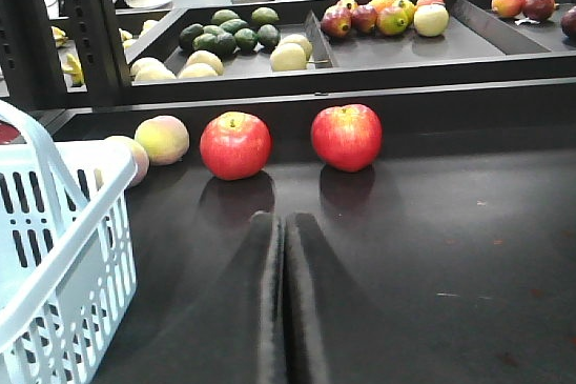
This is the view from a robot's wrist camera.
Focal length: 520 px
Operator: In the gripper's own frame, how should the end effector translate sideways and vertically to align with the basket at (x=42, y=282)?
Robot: It's 14.5 cm to the left and 13.8 cm down.
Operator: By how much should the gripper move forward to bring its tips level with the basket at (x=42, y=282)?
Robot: Around 16.6 cm to go.
